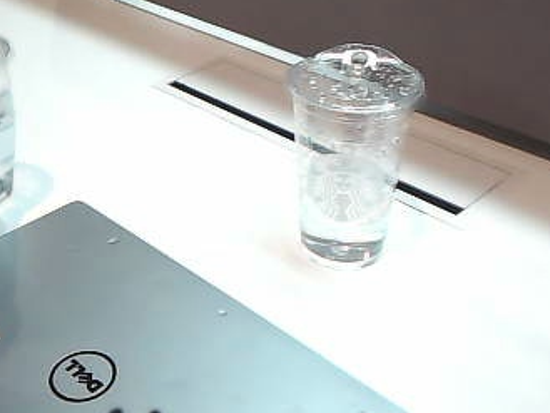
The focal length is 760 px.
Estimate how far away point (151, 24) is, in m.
1.047
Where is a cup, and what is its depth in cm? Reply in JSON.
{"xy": [355, 92], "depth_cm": 51.2}
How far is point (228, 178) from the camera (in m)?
0.693
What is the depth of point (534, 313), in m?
0.530
